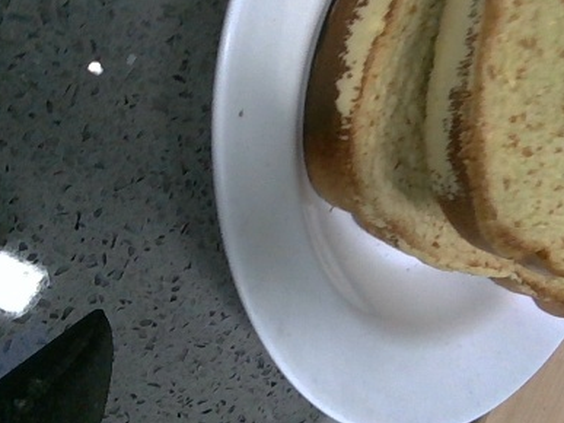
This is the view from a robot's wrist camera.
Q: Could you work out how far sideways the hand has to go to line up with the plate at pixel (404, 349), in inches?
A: 0.9 inches to the right
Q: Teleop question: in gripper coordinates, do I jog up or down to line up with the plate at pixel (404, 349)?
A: down
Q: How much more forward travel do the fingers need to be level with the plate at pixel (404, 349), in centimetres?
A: 5.9 centimetres
